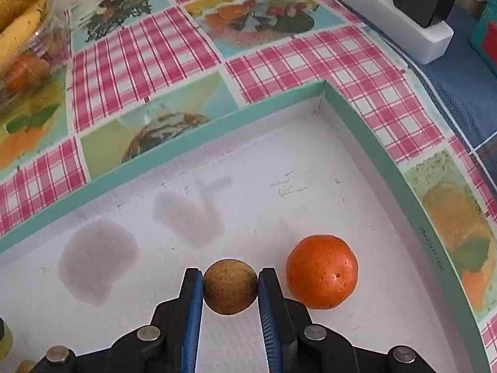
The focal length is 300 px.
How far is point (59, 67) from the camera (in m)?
0.243
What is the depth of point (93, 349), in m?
0.149
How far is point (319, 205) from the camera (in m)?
0.162
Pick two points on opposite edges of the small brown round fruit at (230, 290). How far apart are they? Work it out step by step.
Real size ~ 2.5 cm
Edges: (230, 258), (230, 315)
Size in the image = 315 - 258 = 57 px
